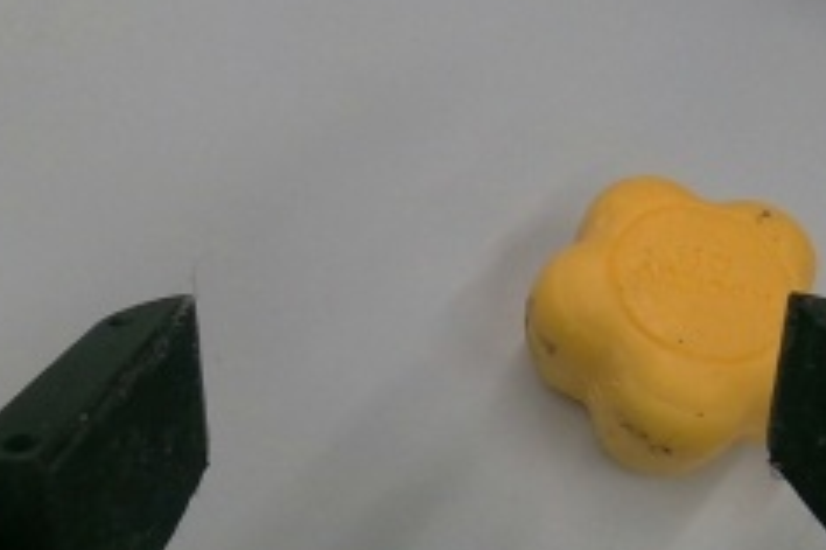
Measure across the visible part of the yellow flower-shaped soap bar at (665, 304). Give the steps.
True span ≈ 5.8 cm
Opposite edges: (615, 456), (700, 200)
Apparent span = √((700 − 615)² + (456 − 200)²) = 270 px
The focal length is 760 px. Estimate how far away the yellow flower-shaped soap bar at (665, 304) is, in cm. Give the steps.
Depth = focal length × true span / apparent span = 760 × 5.8 / 270 = 16.3 cm
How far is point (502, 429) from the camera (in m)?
0.174
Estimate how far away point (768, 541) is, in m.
0.161
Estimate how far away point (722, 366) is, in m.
0.145
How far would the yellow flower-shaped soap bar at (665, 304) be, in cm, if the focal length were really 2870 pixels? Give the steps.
Depth = focal length × true span / apparent span = 2870 × 5.8 / 270 = 61.7 cm
